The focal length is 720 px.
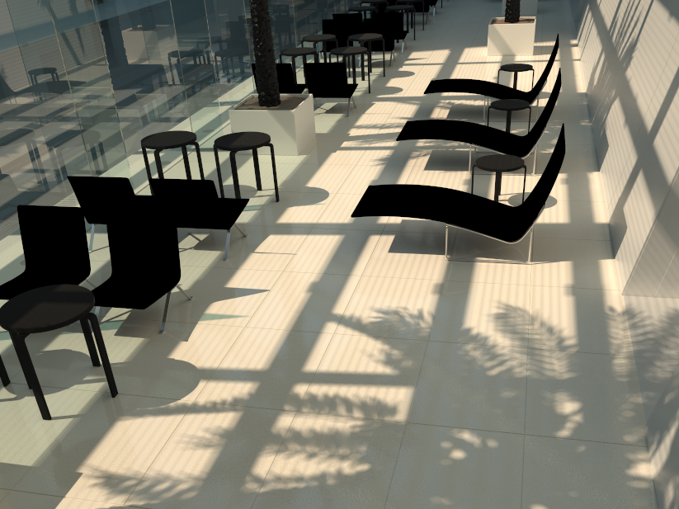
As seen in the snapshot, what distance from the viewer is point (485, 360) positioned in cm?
570

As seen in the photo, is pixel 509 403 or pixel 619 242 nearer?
pixel 509 403

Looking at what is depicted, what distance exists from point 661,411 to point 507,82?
10826mm

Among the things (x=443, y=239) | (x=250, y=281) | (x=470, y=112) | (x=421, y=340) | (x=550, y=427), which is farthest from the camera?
(x=470, y=112)

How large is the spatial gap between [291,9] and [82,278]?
34.6 feet

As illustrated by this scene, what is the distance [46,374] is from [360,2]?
16865 mm

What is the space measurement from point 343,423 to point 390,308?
174 cm

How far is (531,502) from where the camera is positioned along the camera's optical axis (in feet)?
13.9

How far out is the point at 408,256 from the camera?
24.8 ft

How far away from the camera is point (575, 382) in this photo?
535cm

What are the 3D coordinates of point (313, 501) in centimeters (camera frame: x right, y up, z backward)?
(-17, -154, -435)

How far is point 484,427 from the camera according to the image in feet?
16.1

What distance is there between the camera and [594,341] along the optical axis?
5852 mm

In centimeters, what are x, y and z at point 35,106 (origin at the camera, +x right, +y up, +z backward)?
(-315, 150, -781)

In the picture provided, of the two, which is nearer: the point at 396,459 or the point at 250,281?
the point at 396,459

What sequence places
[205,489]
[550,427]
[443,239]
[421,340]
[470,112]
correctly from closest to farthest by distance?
[205,489]
[550,427]
[421,340]
[443,239]
[470,112]

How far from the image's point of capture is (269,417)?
517 centimetres

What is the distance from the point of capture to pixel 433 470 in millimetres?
4545

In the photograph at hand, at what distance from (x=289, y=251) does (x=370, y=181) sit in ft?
7.50

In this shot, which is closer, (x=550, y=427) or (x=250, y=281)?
(x=550, y=427)

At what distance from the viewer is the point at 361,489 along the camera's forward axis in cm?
442

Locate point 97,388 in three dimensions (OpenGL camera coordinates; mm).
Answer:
(-1924, -1061, -5654)

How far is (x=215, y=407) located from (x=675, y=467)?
3.17m
